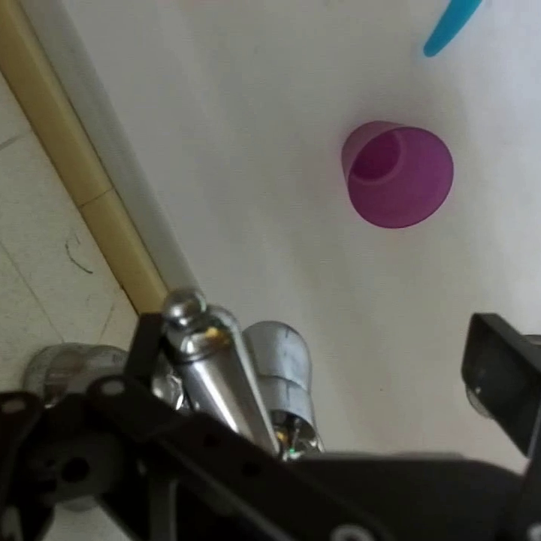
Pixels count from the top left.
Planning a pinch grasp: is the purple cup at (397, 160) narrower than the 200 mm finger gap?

Yes.

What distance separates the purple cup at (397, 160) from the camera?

40.3 cm or so.

